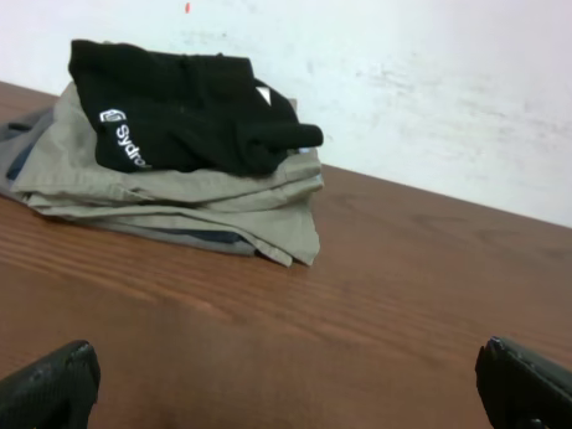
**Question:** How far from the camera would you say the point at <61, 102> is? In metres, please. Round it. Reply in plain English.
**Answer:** It's 0.39 m away.

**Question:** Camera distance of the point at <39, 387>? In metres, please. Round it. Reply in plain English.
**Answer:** Looks like 0.07 m.

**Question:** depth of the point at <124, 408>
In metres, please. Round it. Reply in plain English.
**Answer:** About 0.25 m from the camera.

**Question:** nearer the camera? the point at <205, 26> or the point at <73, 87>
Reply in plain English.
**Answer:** The point at <73, 87> is the nearer one.

